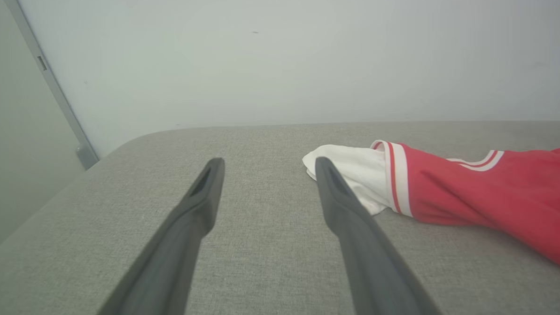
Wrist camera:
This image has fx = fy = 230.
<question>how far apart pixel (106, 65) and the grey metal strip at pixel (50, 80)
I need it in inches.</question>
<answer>about 7.5 inches</answer>
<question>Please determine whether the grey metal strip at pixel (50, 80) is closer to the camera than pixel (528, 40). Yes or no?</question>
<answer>no</answer>
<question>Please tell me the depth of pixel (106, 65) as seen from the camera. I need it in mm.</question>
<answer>about 605 millimeters</answer>
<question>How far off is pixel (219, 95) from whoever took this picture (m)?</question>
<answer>about 0.619 meters</answer>
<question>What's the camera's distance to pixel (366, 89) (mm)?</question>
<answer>about 570 millimeters</answer>
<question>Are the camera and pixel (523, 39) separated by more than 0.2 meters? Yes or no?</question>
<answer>yes</answer>
